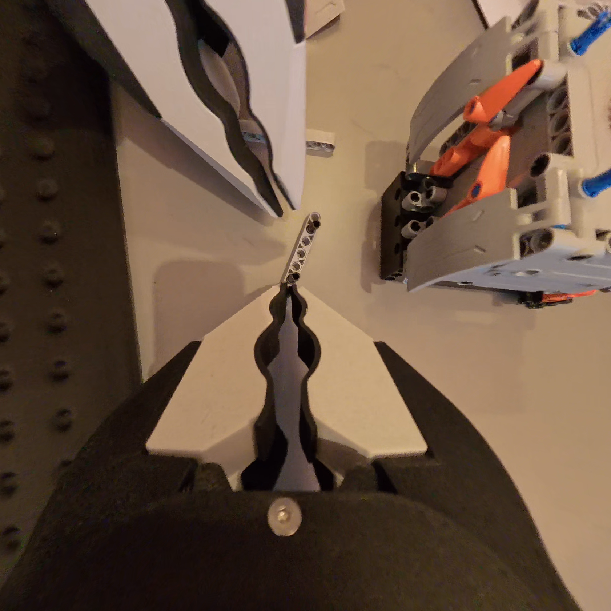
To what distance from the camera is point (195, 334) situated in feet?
0.517

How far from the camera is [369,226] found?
188 mm

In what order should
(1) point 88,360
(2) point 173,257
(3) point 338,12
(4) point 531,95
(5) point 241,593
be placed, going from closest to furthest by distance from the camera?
1. (5) point 241,593
2. (4) point 531,95
3. (1) point 88,360
4. (2) point 173,257
5. (3) point 338,12

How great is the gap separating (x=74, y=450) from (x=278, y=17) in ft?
0.599

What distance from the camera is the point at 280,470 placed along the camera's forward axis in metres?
0.152

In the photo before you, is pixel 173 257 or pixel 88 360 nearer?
pixel 88 360

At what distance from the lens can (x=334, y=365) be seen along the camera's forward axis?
0.086m

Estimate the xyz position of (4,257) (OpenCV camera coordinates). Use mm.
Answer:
(-141, -22, 129)

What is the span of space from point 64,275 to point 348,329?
0.135 metres

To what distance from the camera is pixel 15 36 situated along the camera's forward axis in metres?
0.147

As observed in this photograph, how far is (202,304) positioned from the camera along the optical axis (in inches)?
6.34

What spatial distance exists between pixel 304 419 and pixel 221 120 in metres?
0.118

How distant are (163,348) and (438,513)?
144 mm

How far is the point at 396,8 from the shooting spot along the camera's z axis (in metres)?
0.221

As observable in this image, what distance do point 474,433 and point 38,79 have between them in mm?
241

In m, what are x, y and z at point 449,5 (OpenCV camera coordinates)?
(0.104, -0.218, 0.229)

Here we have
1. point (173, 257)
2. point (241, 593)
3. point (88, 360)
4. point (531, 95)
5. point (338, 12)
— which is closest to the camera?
point (241, 593)

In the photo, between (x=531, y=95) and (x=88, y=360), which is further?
(x=88, y=360)

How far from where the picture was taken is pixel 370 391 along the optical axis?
78 millimetres

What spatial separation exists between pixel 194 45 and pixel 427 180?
12.2 centimetres

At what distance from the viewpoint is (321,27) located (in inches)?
8.16

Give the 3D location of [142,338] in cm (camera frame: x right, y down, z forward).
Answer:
(-8.9, 1.8, 15.3)
